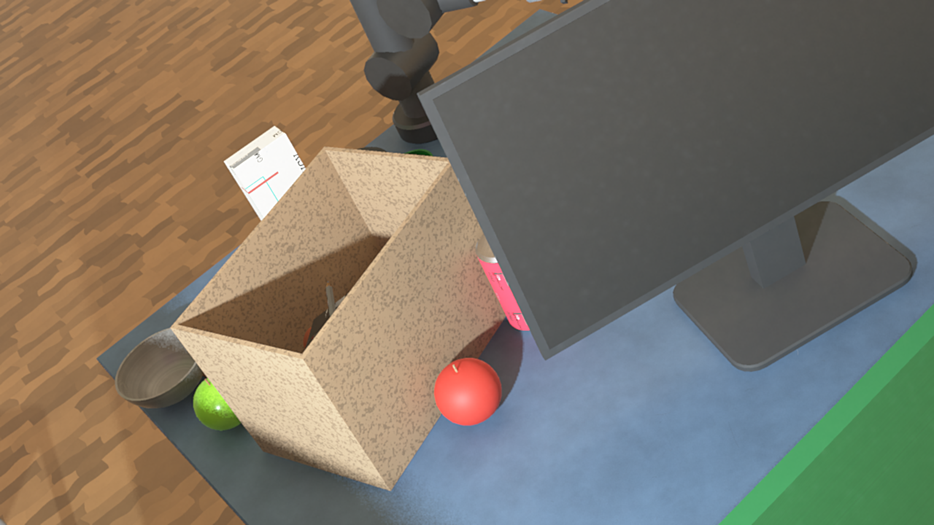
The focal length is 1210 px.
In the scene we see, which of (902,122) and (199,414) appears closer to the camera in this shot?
(902,122)

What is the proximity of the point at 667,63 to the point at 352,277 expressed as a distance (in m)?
0.561

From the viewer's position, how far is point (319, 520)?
1.334 m

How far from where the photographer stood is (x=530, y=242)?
1.165m

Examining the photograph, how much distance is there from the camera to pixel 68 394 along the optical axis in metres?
3.143

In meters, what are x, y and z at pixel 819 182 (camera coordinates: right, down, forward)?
(0.367, -0.083, 1.263)

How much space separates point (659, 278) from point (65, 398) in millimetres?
2279

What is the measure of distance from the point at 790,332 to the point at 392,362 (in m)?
0.421

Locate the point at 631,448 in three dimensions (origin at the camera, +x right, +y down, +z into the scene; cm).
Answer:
(17.0, 19.2, 124.9)

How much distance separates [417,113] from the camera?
1785 mm

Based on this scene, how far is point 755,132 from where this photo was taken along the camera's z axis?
1.196m

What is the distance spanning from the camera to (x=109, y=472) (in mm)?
2862

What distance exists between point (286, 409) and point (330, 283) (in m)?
0.230

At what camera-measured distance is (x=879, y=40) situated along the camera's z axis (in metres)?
1.193

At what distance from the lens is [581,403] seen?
1.318m

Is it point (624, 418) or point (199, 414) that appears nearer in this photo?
point (624, 418)

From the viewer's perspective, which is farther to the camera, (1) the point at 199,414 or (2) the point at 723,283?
(1) the point at 199,414
